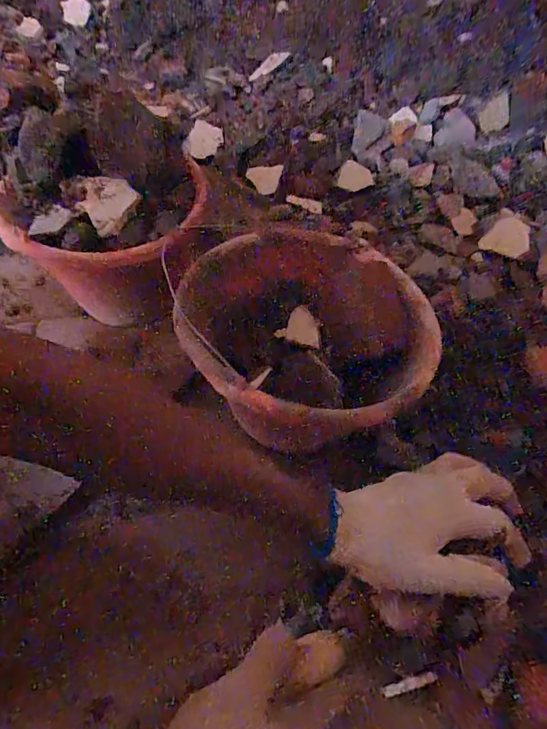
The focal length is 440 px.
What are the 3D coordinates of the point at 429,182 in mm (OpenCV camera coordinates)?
(239, -278, 674)

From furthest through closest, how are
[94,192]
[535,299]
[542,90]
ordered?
[542,90] → [535,299] → [94,192]

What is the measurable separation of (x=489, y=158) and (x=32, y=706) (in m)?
0.902

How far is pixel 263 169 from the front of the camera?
2.415ft

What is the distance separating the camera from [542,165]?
69.9 cm

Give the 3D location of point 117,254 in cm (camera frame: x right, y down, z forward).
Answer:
(-15.9, -11.2, 45.0)

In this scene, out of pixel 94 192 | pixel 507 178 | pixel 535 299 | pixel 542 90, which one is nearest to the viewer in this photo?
pixel 94 192

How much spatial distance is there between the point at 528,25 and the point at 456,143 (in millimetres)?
256

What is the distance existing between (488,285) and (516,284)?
0.108 ft

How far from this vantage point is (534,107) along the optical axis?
29.11 inches

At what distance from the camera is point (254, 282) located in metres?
0.504

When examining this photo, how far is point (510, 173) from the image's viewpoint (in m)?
0.678

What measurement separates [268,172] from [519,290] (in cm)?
44.0

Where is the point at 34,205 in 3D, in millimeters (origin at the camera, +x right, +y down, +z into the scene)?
(-259, -172, 477)

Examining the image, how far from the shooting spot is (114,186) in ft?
1.500

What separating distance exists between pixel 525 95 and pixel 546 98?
35mm

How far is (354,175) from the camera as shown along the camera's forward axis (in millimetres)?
717

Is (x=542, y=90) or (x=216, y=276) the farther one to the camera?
(x=542, y=90)

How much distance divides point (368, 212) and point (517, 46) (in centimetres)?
45.3

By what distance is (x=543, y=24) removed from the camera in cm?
74.9

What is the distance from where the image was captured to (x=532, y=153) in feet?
2.335

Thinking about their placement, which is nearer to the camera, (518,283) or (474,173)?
(518,283)
